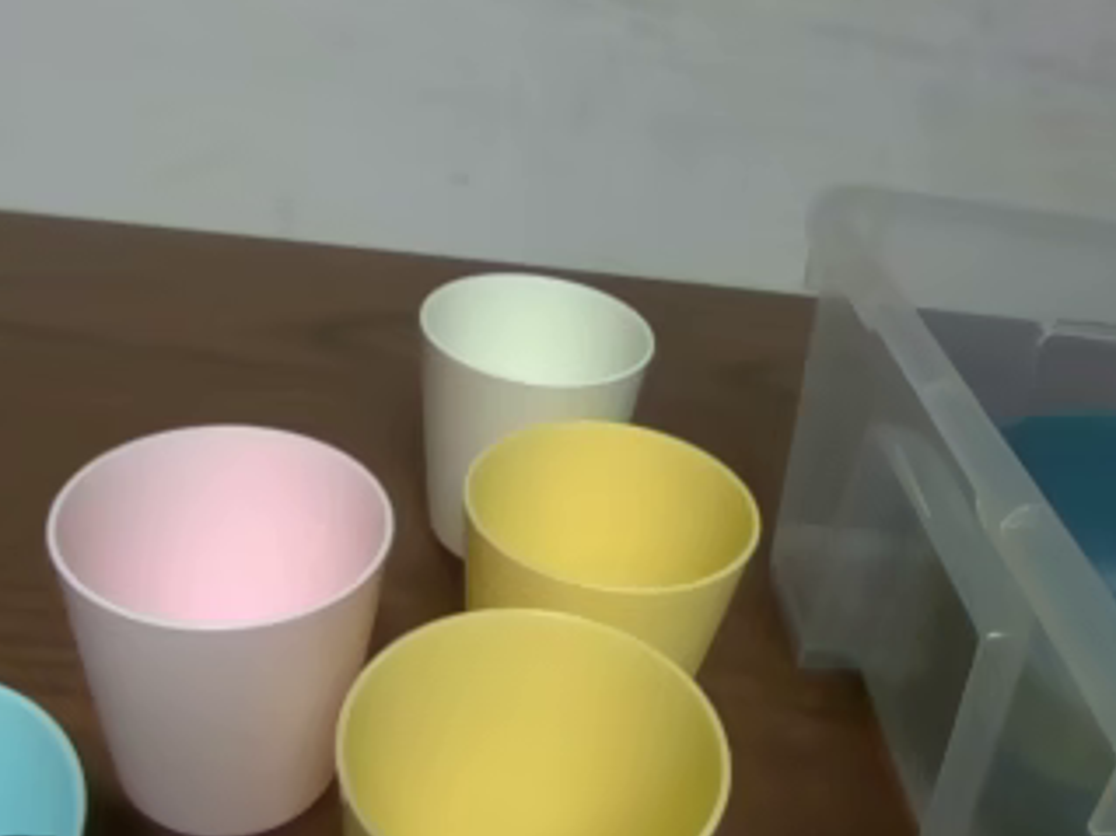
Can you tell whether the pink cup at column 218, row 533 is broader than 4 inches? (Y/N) N
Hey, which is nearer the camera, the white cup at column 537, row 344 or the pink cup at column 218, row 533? Pretty sure it's the pink cup.
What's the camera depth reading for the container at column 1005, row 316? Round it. 15 inches from the camera.
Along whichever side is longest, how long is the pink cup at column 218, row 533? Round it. My estimate is 4 inches.
